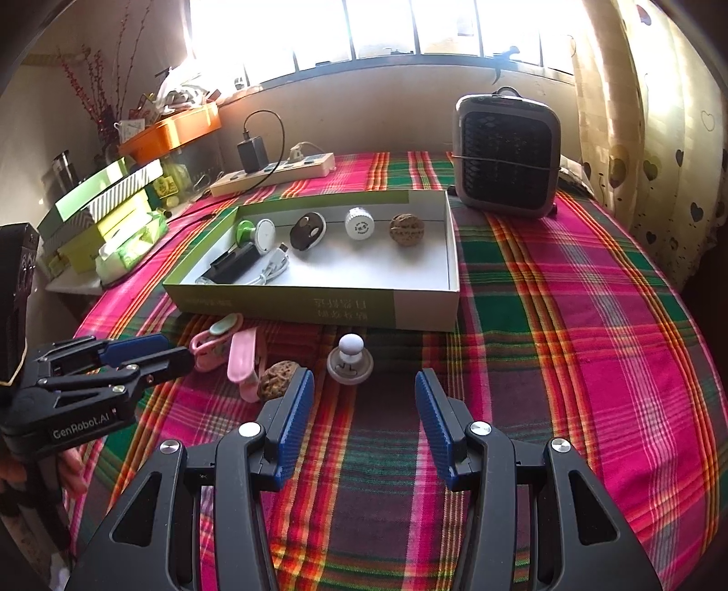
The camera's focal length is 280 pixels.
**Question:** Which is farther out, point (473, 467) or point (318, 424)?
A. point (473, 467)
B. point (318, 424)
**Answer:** B

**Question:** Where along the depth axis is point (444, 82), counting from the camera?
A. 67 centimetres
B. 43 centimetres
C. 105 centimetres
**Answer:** B

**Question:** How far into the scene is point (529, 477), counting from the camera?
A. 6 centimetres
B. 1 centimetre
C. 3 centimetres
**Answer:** A

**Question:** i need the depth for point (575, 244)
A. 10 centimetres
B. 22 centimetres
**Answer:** B

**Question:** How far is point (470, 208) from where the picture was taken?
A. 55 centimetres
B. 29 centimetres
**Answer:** B

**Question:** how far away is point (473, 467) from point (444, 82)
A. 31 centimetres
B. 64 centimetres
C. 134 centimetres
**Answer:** B

